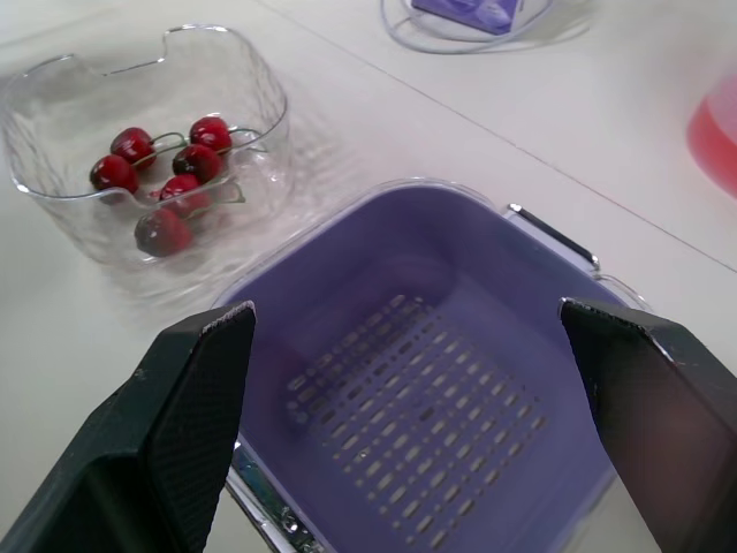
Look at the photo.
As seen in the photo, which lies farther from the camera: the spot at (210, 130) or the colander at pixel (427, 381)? The spot at (210, 130)
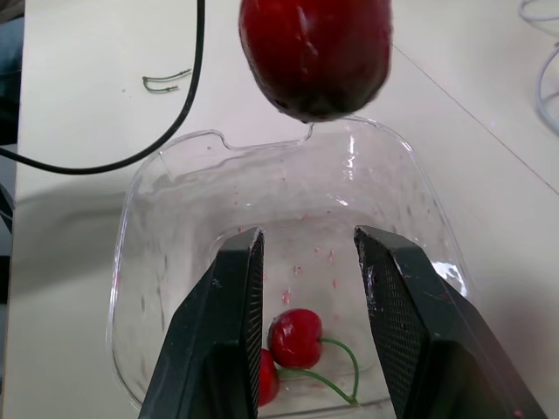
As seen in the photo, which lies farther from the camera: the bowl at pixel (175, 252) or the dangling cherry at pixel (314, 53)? The bowl
